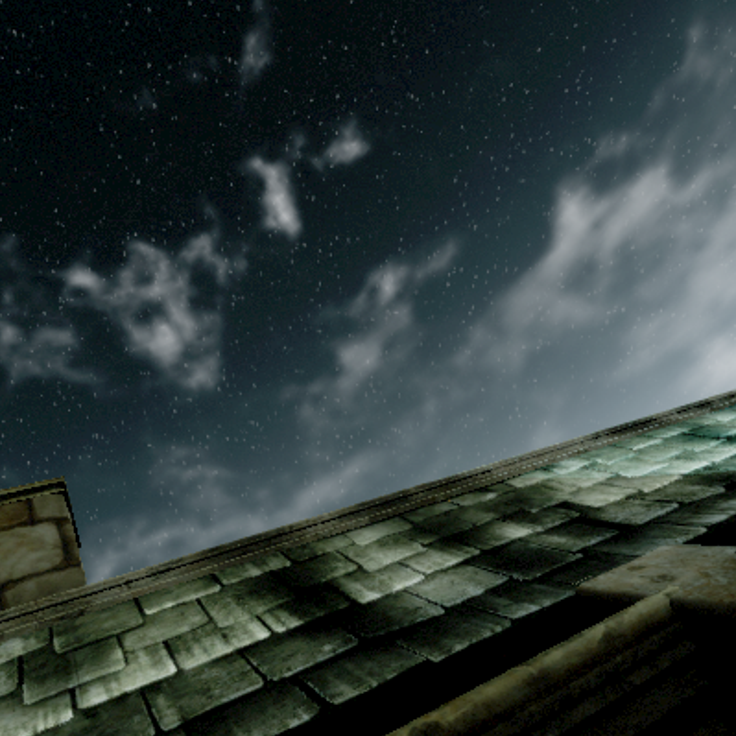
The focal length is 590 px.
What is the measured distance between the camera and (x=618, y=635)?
78.1 inches

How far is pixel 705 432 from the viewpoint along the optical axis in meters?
5.26

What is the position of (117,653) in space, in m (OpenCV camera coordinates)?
(-1.18, 1.36, 2.63)

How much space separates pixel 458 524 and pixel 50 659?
2408 millimetres

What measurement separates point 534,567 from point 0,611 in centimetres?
298

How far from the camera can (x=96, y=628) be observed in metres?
2.88

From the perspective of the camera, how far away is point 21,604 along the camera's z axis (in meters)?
3.34

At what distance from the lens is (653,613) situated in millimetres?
2090

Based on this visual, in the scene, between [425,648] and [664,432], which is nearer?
[425,648]

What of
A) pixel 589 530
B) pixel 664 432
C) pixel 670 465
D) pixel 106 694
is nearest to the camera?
pixel 106 694

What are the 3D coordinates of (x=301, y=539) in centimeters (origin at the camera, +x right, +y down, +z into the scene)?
(-43, 113, 371)

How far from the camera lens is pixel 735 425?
212 inches

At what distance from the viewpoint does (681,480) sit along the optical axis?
13.3 feet

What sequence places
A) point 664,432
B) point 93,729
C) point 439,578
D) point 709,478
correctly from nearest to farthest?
point 93,729 < point 439,578 < point 709,478 < point 664,432

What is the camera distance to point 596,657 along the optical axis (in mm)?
1897

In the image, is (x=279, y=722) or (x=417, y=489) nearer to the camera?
(x=279, y=722)

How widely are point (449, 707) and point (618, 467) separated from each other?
11.0 ft

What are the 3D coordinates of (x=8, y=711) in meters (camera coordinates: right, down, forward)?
(-1.50, 1.44, 2.29)

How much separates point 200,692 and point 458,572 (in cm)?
144

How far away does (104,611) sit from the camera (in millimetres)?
3042

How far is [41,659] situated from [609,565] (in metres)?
2.77

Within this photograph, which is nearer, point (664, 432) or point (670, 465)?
point (670, 465)

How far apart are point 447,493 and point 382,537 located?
815 millimetres
